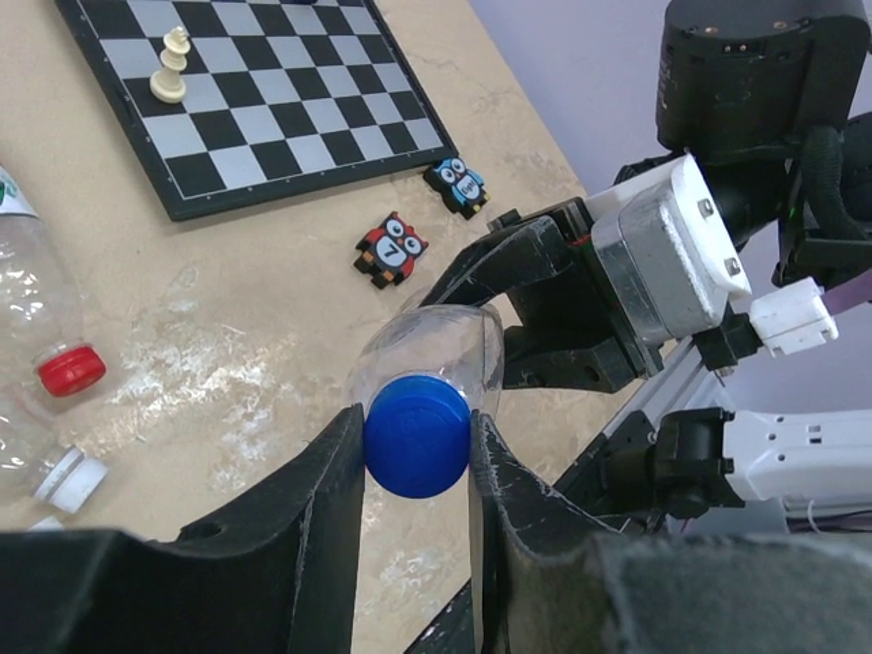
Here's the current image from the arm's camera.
Output the position of the bottle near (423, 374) minus the position of the fingertips, along camera axes x right, y down, z forward, in millimeters. (2, -11, 14)
